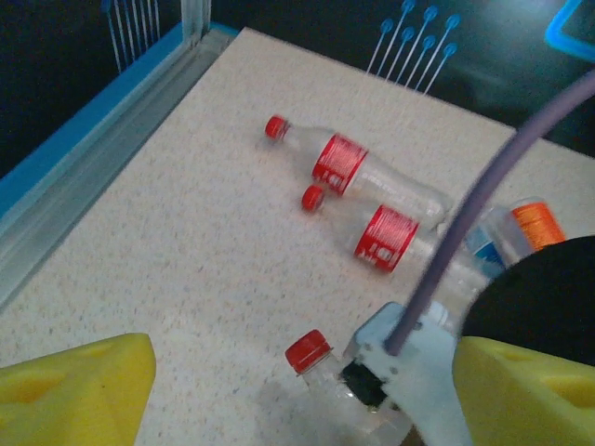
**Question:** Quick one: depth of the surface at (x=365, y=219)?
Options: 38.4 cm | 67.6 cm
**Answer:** 38.4 cm

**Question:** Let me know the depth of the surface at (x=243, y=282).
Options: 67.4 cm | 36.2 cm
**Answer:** 36.2 cm

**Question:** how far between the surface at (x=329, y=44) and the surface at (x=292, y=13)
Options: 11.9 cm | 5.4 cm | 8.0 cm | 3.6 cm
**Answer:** 8.0 cm

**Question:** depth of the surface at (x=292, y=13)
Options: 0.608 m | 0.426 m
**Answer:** 0.608 m

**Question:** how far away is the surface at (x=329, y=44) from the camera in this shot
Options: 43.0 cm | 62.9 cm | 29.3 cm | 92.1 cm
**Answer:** 62.9 cm

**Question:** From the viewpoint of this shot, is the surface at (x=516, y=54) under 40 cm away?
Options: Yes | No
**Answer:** No

